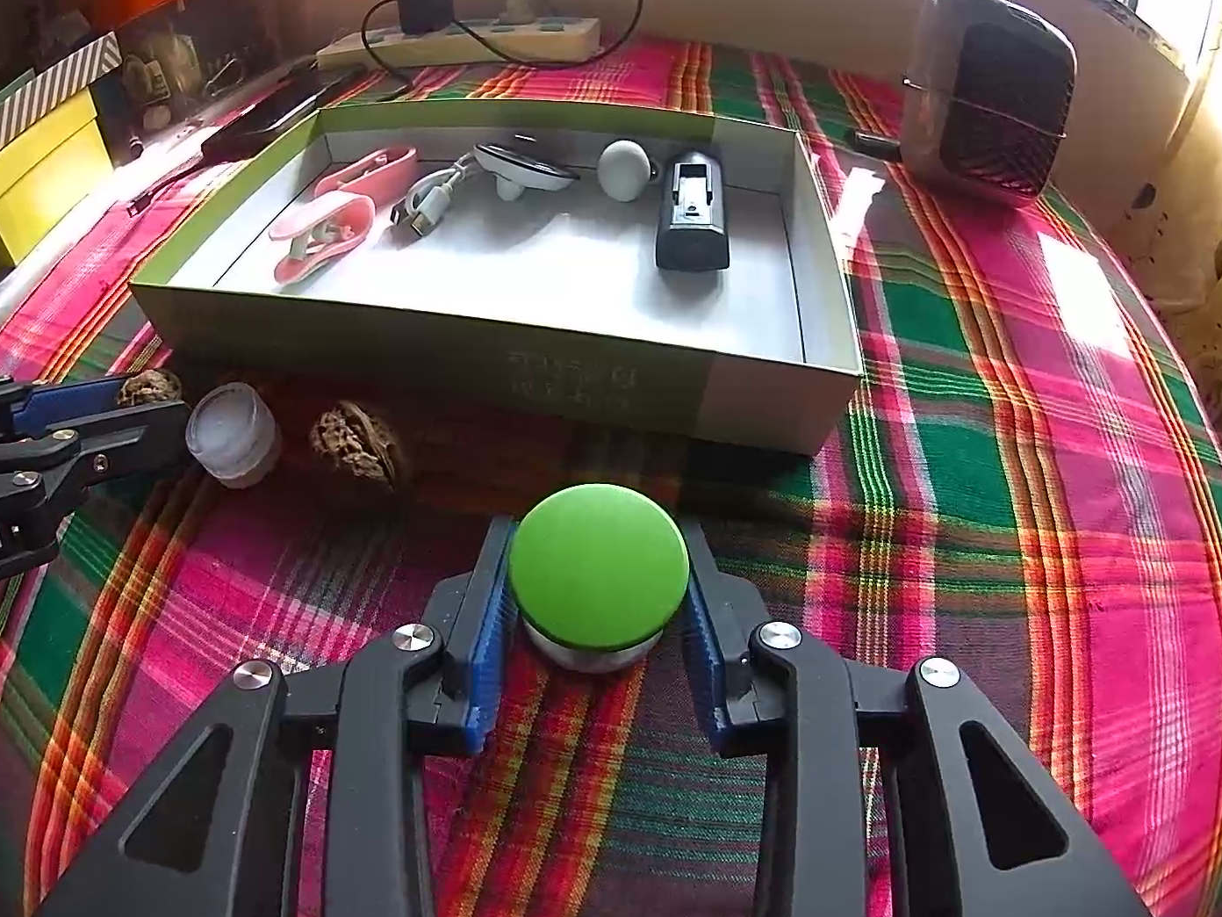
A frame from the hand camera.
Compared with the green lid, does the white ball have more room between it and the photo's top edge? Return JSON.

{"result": "no"}

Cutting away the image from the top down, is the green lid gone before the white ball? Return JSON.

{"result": "no"}

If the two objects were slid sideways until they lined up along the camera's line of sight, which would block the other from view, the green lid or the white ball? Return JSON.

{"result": "the green lid"}

